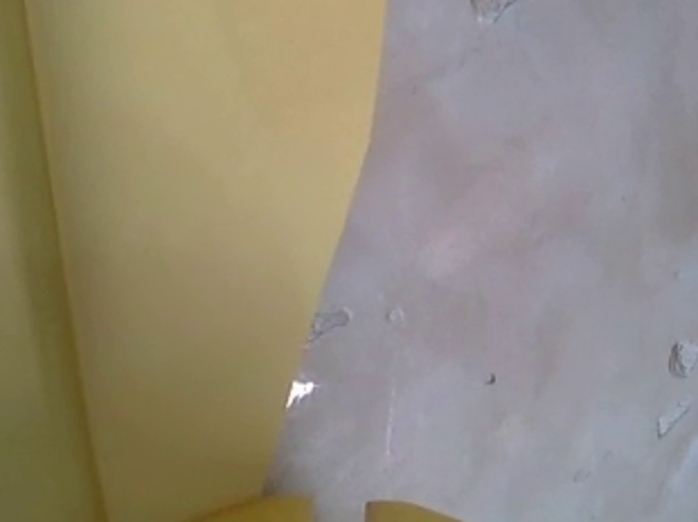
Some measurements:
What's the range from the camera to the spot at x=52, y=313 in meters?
0.080
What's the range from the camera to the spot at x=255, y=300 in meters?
0.094
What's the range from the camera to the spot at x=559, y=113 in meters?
0.126
